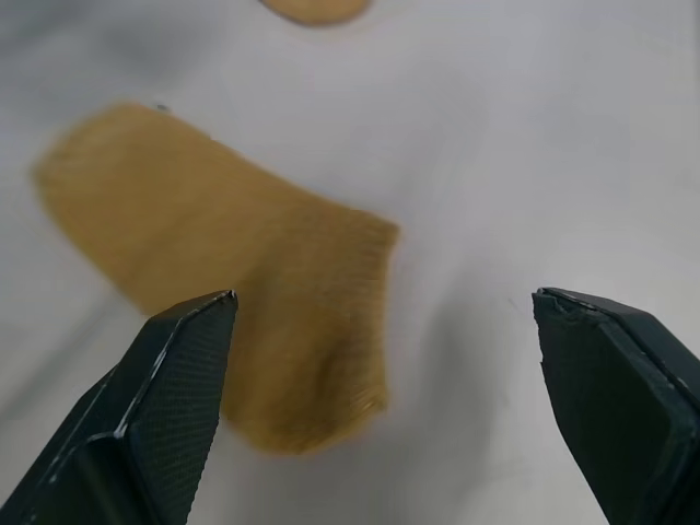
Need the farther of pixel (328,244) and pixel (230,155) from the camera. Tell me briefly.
Looking at pixel (328,244) and pixel (230,155), the one further back is pixel (230,155).
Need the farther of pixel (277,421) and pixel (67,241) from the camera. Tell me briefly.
Looking at pixel (277,421) and pixel (67,241), the one further back is pixel (67,241).
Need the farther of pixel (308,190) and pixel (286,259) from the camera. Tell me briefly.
Looking at pixel (308,190) and pixel (286,259), the one further back is pixel (308,190).
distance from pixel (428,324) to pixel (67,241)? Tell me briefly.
The distance separating pixel (428,324) and pixel (67,241) is roughly 13.9 cm.
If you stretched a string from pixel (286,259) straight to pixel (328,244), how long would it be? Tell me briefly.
A string stretched from pixel (286,259) to pixel (328,244) would measure 1.8 cm.
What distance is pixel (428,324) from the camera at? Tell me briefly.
The camera is separated from pixel (428,324) by 15.2 cm.
